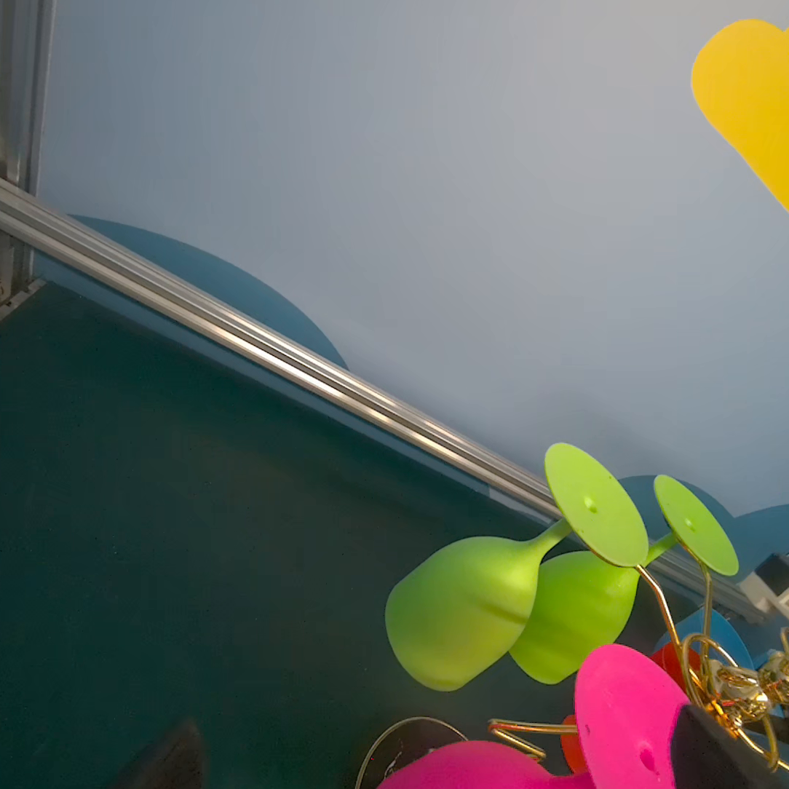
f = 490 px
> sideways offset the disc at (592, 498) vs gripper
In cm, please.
8.9 centimeters right
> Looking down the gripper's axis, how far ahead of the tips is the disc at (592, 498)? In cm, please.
16.5 centimeters
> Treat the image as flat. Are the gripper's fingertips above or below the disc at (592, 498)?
below
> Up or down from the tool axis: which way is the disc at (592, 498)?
down
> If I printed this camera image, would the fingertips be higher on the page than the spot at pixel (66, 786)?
yes
